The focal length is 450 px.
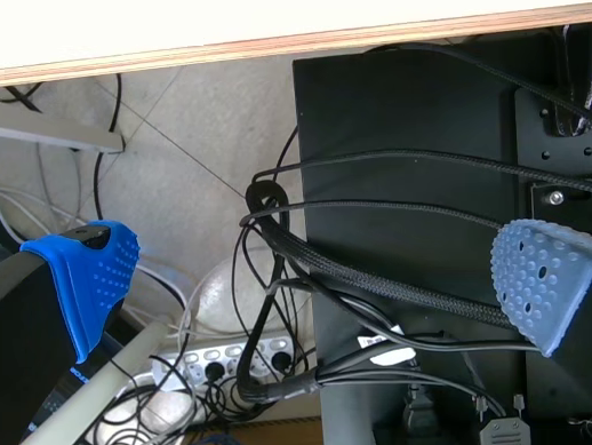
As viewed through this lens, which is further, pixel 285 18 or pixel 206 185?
pixel 206 185

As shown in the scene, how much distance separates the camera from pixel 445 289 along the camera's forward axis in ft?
1.17

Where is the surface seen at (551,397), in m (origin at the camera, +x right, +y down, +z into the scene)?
(0.199, 0.136, 0.354)

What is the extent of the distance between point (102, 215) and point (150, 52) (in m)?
0.81

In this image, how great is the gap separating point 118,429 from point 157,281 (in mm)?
306

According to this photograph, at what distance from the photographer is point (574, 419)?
1.169ft

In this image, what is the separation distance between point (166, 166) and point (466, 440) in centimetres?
67.8

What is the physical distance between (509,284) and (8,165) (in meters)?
0.96

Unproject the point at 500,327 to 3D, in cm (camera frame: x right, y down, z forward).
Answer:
(15.3, 7.9, 34.1)

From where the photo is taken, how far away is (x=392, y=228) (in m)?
0.35

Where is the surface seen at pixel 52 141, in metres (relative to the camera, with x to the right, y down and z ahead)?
(-0.338, -0.113, 0.607)

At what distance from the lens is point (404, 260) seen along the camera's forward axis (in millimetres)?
354

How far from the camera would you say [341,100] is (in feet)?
1.13

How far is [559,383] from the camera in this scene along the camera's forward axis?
0.35m

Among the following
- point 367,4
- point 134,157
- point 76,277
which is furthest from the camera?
point 134,157

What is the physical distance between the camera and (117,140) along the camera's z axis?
0.81 m

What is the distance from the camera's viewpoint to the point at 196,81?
81.8cm

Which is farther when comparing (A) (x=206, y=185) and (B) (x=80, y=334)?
(A) (x=206, y=185)

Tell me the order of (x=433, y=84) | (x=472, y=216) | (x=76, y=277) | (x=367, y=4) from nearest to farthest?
(x=76, y=277) → (x=367, y=4) → (x=472, y=216) → (x=433, y=84)

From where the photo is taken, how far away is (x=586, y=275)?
83mm

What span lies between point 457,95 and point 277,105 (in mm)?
520

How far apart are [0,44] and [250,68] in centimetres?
73.9
